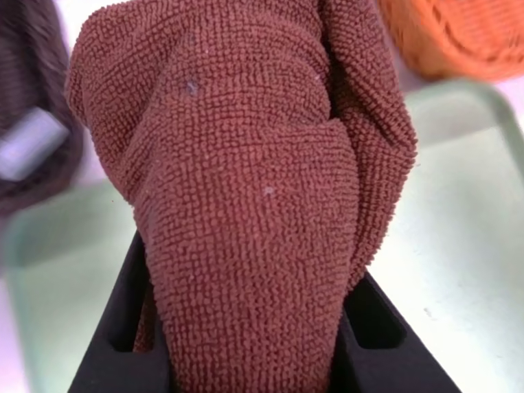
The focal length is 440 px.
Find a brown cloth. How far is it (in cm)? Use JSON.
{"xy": [236, 99], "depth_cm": 7.2}
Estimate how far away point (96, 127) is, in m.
0.095
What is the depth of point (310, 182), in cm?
7.2
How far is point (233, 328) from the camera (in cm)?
6.9
